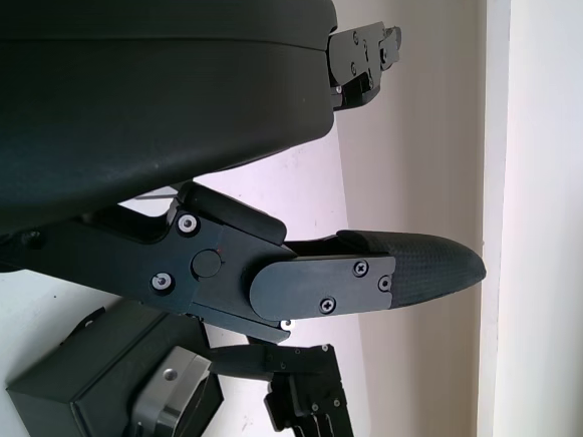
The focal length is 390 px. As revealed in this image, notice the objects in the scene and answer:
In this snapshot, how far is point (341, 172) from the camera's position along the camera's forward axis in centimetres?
63.4

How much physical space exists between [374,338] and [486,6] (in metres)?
0.565

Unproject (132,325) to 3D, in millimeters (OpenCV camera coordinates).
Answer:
(-72, 49, 181)

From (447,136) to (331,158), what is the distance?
0.167m

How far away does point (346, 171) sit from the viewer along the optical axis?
63.0 centimetres

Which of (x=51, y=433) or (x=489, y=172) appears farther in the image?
(x=489, y=172)

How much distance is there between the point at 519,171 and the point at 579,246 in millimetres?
147

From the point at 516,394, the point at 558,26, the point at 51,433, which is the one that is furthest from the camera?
the point at 516,394

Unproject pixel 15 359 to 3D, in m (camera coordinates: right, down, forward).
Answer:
(-0.112, 0.057, 0.160)

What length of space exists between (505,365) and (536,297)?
0.153 meters

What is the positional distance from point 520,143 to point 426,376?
461 millimetres

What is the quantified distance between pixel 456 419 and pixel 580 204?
1.577ft

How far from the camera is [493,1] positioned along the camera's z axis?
0.461 m

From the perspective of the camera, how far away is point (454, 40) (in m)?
0.498

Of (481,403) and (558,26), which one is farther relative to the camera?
(481,403)

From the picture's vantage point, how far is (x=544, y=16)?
46.7cm

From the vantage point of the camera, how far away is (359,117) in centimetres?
58.8

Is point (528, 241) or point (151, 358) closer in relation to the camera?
point (151, 358)

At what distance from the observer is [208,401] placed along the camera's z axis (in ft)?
0.709

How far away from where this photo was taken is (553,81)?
49.2cm

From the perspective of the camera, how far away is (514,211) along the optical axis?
0.575 m

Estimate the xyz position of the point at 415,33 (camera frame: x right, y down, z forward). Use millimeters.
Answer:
(164, -244, 512)

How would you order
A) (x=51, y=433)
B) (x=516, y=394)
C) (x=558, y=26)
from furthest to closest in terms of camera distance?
(x=516, y=394) > (x=558, y=26) > (x=51, y=433)
